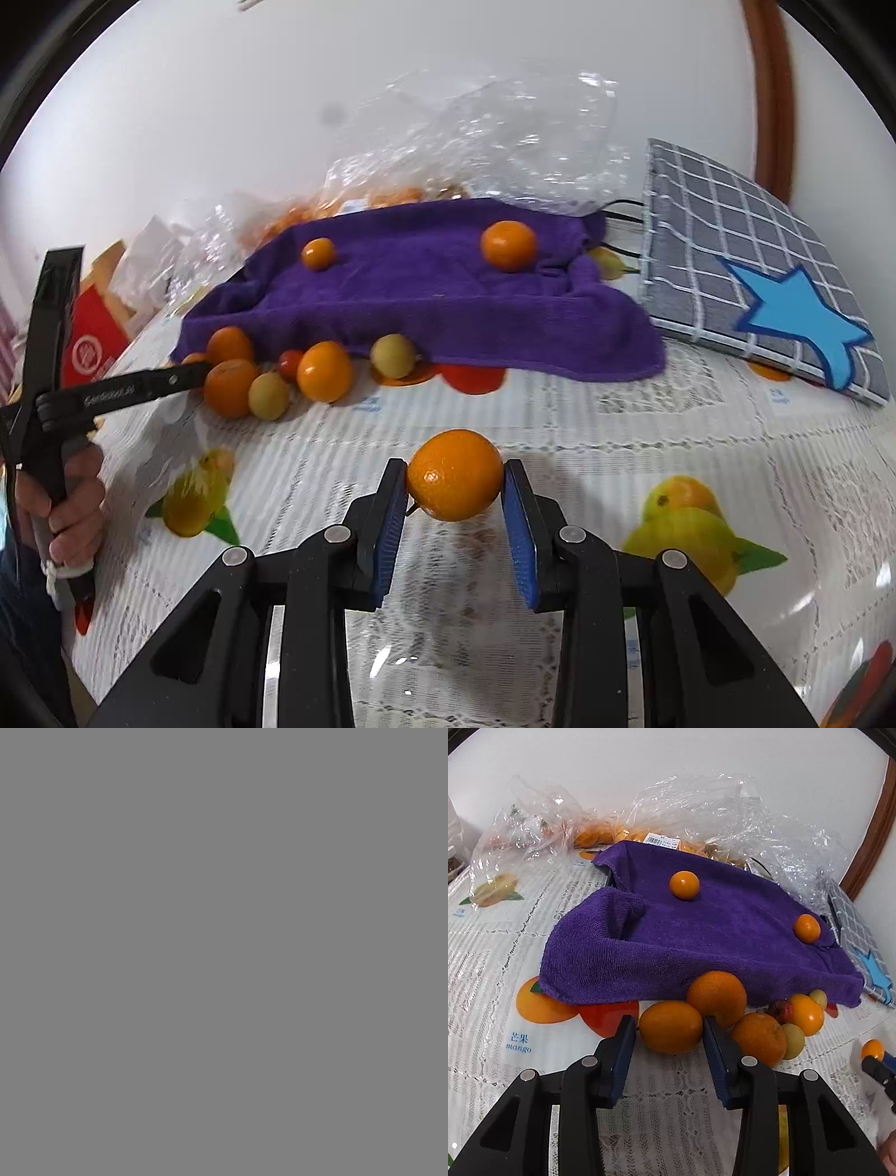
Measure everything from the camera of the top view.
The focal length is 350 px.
Q: Find the true width of the orange located at column 455, row 475. Reply in plain English.
A: The orange located at column 455, row 475 is approximately 3.1 cm in width.
Q: If you stretched a string from the worktop located at column 559, row 415 straight to the orange located at column 455, row 475, how long would it be? Reply in plain English.
A: The distance from the worktop located at column 559, row 415 to the orange located at column 455, row 475 is 8.1 cm.
Q: How far into the scene is the worktop located at column 559, row 415, counting from the camera? Reply in plain English.
A: The picture puts the worktop located at column 559, row 415 at a depth of 16.4 cm.
Q: Along the viewing direction, how far away is the orange located at column 455, row 475? Reply in plain English.
A: The range from the camera to the orange located at column 455, row 475 is 10.3 cm.
